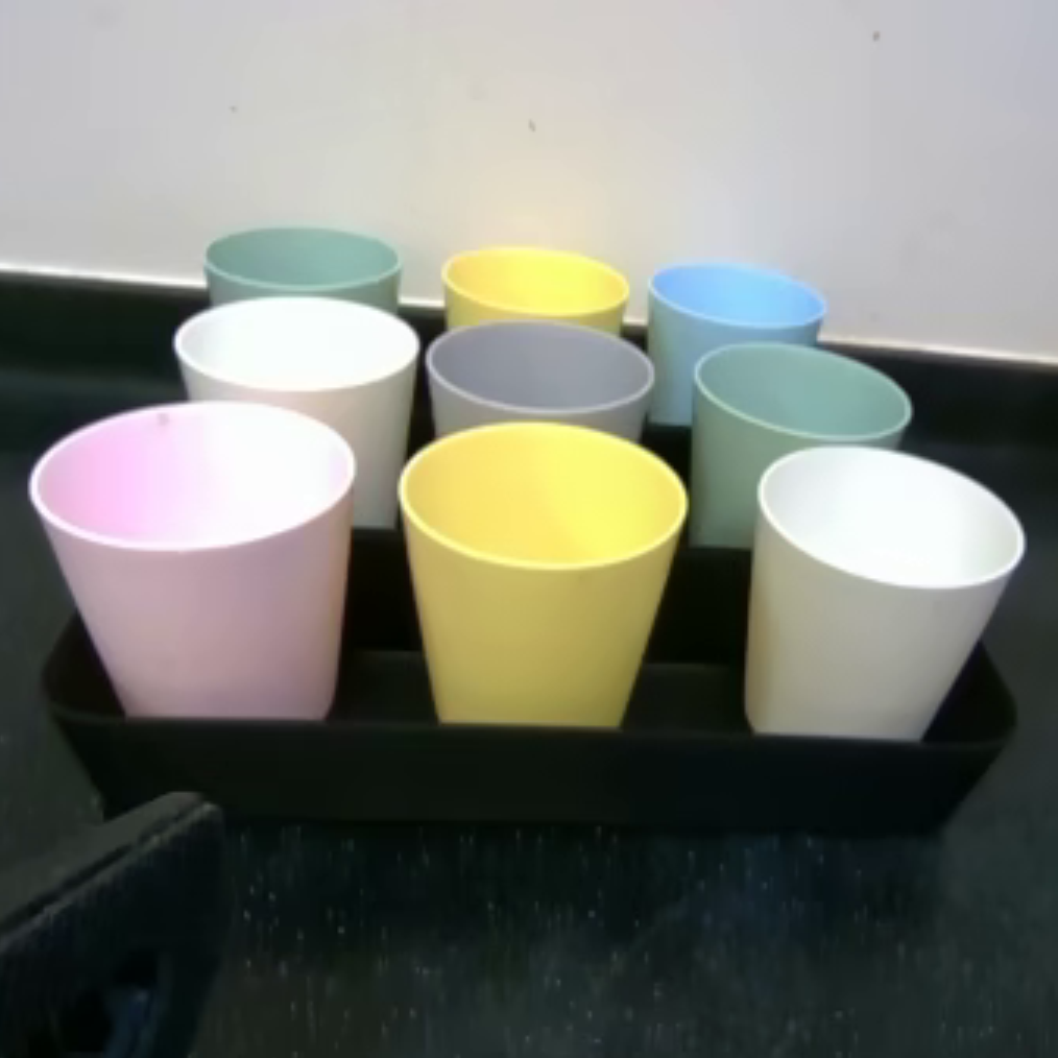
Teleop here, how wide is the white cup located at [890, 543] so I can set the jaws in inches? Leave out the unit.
2.6

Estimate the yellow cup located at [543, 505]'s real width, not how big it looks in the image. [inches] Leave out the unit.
2.6

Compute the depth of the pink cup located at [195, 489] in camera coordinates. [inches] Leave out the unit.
11.4

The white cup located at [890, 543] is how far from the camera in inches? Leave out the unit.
12.5

